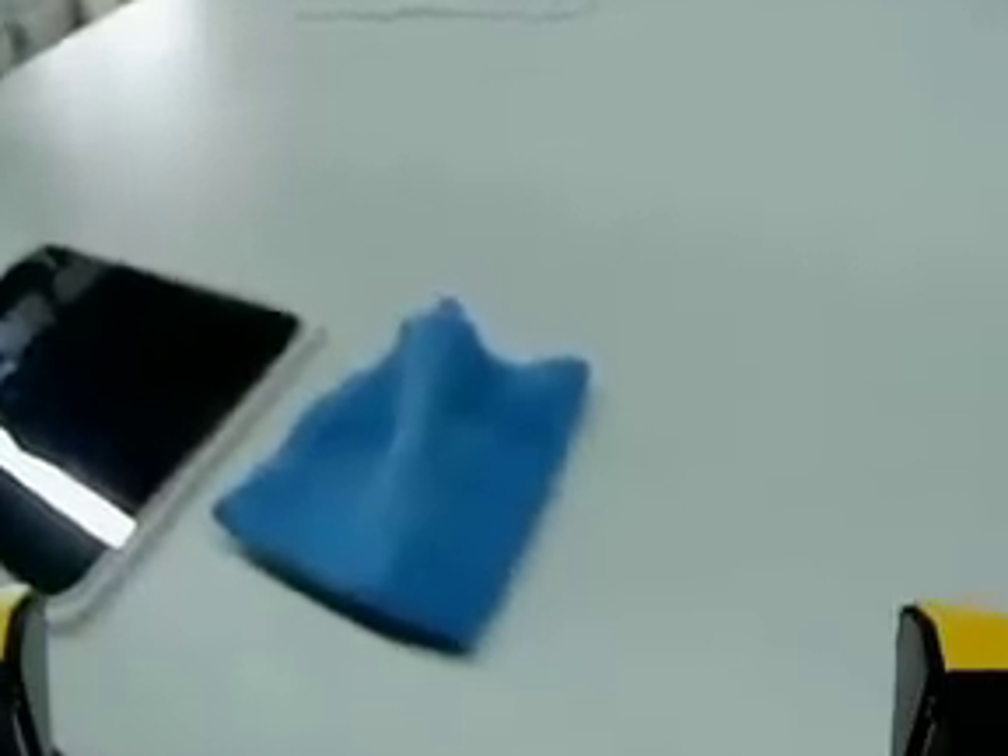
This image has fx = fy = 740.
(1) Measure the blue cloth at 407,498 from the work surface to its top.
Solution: 0.7 inches
